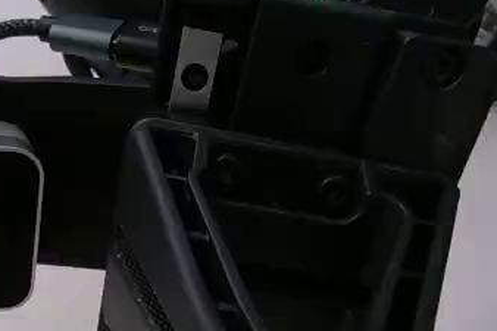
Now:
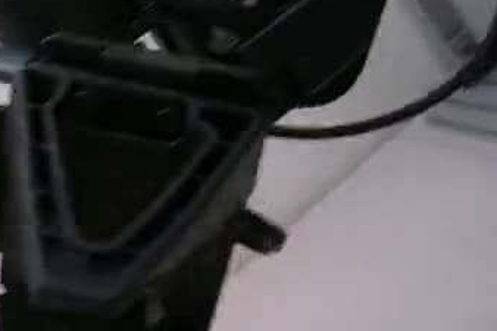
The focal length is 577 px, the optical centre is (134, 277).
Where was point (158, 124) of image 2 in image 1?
moved
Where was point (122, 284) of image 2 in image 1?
moved
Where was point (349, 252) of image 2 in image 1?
hidden
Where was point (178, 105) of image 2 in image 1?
moved
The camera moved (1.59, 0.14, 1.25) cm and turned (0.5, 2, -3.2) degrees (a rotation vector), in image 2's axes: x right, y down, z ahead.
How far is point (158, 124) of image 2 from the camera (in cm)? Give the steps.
Same point in image 1: it moved, so can't triangulate
Estimated depth: about 14.7 cm
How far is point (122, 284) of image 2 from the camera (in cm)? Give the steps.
Same point in image 1: it moved, so can't triangulate
Estimated depth: about 9.8 cm
